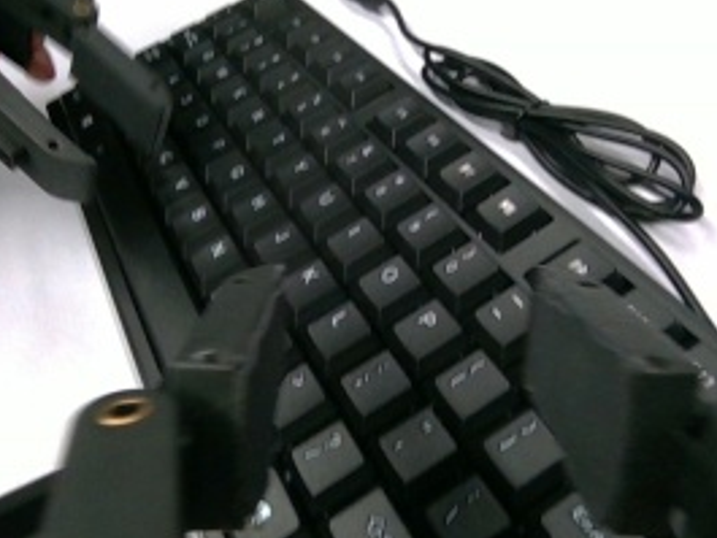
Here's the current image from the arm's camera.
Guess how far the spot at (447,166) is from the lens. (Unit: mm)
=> roughly 184 millimeters
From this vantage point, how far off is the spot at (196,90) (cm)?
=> roughly 24.5 centimeters
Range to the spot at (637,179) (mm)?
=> roughly 191 millimeters
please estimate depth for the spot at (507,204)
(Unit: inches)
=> roughly 6.7 inches
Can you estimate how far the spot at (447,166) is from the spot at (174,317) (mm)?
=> roughly 96 millimeters
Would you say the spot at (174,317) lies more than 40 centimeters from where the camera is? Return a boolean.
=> false
